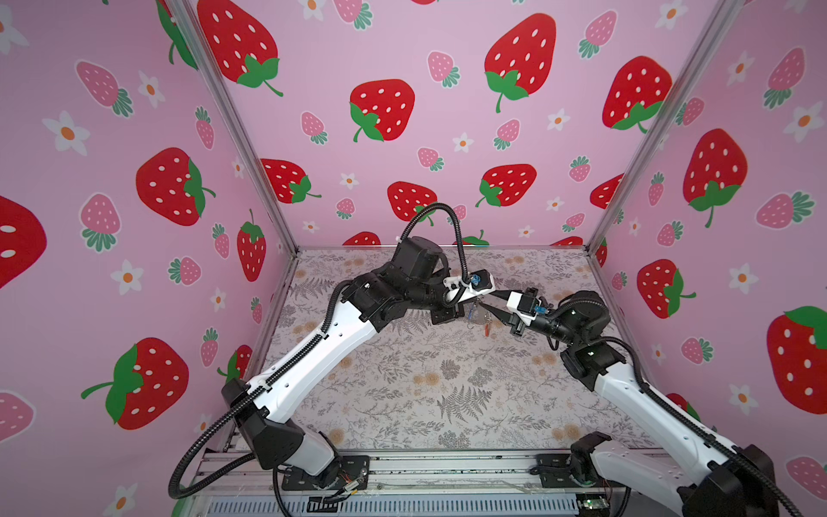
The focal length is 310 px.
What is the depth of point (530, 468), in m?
0.76
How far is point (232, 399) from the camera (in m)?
0.41
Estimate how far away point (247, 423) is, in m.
0.40
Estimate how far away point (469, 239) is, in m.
1.24
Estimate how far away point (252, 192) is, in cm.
102.4
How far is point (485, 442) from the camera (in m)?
0.81
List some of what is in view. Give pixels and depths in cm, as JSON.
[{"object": "aluminium base rail frame", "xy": [463, 483], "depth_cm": 74.4}]
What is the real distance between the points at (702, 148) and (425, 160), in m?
0.72
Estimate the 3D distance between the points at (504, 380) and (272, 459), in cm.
64.2
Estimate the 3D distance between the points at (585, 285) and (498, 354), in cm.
44.3
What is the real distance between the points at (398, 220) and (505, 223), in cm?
40.3
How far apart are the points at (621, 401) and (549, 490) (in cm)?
36.3
